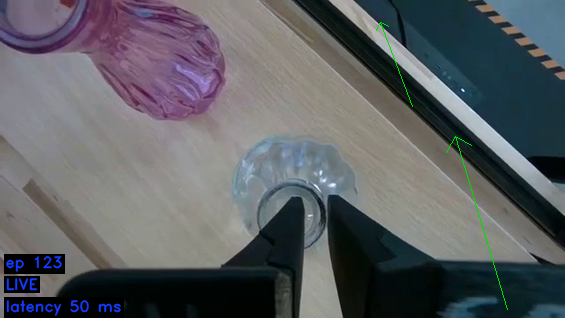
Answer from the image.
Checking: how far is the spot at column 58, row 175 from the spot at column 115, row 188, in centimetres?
The distance is about 4.6 cm.

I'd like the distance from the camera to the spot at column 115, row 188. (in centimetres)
Somewhere near 20.1 cm.

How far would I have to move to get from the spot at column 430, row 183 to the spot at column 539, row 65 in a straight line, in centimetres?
Around 127.2 cm, point to point.

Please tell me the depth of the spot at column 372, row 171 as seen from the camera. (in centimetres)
18.3 cm from the camera.

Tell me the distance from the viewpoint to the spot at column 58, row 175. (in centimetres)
About 20.5 cm from the camera.

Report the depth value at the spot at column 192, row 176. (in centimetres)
I'd say 19.5 cm.

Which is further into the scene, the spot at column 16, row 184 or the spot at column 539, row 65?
The spot at column 539, row 65 lies farther out.

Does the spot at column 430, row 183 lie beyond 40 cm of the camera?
no

